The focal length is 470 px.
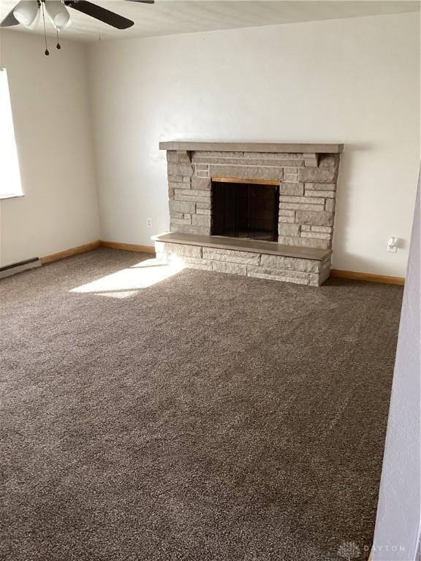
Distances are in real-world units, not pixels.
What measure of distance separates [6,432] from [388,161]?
3650 millimetres

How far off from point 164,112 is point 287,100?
138cm

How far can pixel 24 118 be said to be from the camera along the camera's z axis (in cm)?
471

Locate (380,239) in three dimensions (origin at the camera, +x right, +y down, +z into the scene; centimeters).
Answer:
(159, -38, 436)

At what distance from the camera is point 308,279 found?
4.36 m

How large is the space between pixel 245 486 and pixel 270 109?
11.8 ft

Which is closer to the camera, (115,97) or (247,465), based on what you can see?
(247,465)

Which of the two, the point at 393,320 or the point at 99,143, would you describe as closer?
the point at 393,320

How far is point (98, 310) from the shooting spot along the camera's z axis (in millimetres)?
3832

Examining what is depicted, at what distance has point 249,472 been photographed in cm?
204

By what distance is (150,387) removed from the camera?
2691mm

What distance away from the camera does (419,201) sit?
1.04 metres

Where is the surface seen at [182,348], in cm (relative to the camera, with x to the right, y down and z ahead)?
(-19, 46, 316)

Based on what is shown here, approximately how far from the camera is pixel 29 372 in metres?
2.86

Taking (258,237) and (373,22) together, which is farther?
(258,237)

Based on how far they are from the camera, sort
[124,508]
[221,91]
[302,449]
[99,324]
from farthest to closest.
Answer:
[221,91] > [99,324] > [302,449] > [124,508]

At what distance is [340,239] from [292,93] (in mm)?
1453

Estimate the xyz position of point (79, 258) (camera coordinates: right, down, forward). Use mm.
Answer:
(-1518, -258, 5402)

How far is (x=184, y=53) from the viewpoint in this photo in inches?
186

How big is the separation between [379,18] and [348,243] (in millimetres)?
1924

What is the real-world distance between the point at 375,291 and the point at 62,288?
2882 millimetres

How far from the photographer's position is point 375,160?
4.18 m

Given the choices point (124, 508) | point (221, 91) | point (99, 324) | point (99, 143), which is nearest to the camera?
point (124, 508)
